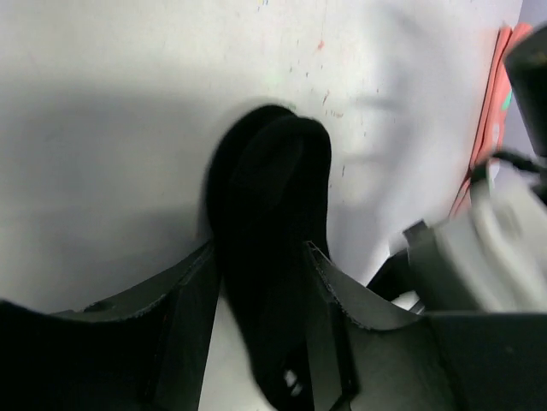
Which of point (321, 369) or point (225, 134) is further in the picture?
point (225, 134)

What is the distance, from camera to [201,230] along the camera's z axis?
0.475 feet

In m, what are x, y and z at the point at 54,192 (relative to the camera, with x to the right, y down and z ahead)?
(-0.066, -0.005, 0.100)

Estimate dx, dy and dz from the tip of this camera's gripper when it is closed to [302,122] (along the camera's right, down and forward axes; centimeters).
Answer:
(2.0, -5.8, 0.9)

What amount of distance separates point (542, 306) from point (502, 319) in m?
0.068

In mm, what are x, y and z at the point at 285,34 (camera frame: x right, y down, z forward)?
(6, -81, 155)

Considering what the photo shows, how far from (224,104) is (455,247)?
101 mm

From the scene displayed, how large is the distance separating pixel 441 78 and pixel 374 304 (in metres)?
0.313

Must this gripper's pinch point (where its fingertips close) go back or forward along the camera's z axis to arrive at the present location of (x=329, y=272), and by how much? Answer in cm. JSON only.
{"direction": "back", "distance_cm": 4.6}

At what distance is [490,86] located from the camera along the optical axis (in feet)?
1.478

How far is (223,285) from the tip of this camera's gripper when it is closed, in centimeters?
2.7

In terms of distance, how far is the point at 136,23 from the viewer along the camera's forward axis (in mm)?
106

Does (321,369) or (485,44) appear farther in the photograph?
(485,44)

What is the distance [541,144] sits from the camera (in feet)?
0.507

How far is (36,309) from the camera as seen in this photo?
10.4 cm

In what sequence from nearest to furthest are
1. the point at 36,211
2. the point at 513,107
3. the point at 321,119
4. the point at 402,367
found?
1. the point at 402,367
2. the point at 36,211
3. the point at 321,119
4. the point at 513,107

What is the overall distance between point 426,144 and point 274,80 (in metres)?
0.227

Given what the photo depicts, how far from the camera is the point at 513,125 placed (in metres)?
0.551

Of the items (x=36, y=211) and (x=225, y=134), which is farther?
(x=225, y=134)

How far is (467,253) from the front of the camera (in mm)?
89

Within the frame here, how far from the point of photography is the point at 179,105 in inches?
4.88

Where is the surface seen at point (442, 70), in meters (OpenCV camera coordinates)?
(0.163, -0.131, 0.317)

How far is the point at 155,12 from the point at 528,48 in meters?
0.150

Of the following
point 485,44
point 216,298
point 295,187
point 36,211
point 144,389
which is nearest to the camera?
point 144,389

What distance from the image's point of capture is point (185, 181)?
0.133 meters

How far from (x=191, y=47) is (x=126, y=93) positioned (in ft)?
0.103

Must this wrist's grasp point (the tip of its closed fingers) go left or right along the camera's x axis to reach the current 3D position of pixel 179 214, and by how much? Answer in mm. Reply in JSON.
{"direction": "left", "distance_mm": 31}
